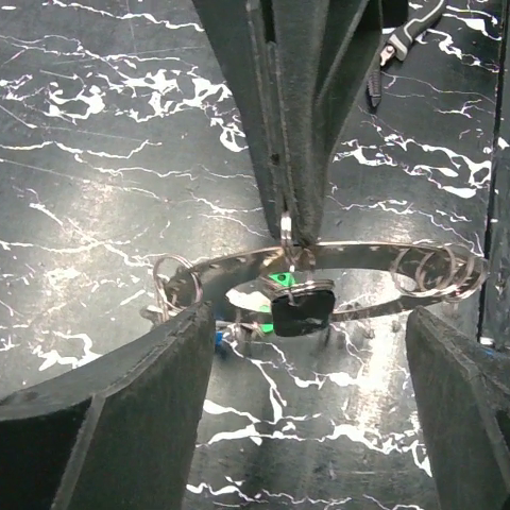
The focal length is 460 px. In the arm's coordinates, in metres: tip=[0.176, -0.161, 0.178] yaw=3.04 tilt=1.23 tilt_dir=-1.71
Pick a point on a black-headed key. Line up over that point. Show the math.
Black-headed key: pixel (304, 308)
Where the gripper would land: (306, 318)
Gap right in the image: about -0.001 m
Gap up in the image: about 0.003 m
Image right, in the arm's axes = (cos(yaw), sin(yaw)) = (cos(3.04), sin(3.04)) = (-0.995, 0.101)
Image up, in the arm's axes = (-sin(yaw), cos(yaw)) = (-0.101, -0.995)
Move = gap right * image right + gap up * image up = -0.001 * (-0.995, 0.101) + 0.003 * (-0.101, -0.995) = (0.001, -0.003) m
Goal = tip + move = (0.176, -0.161) + (0.001, -0.003) = (0.177, -0.164) m
Length of the move = sqrt(0.001^2 + (-0.003)^2) = 0.003 m
Lined up already (within 0.02 m)? 0.003 < 0.02, so yes
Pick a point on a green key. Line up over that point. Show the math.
Green key: pixel (276, 278)
Where the gripper would land: (306, 318)
Gap right in the image: about -0.011 m
Gap up in the image: about 0.010 m
Image right, in the arm's axes = (cos(yaw), sin(yaw)) = (cos(3.04), sin(3.04)) = (-0.995, 0.101)
Image up, in the arm's axes = (-sin(yaw), cos(yaw)) = (-0.101, -0.995)
Move = gap right * image right + gap up * image up = -0.011 * (-0.995, 0.101) + 0.010 * (-0.101, -0.995) = (0.010, -0.011) m
Goal = tip + move = (0.176, -0.161) + (0.010, -0.011) = (0.186, -0.172) m
Length of the move = sqrt(0.010^2 + (-0.011)^2) = 0.015 m
Lined up already (within 0.02 m)? 0.015 < 0.02, so yes
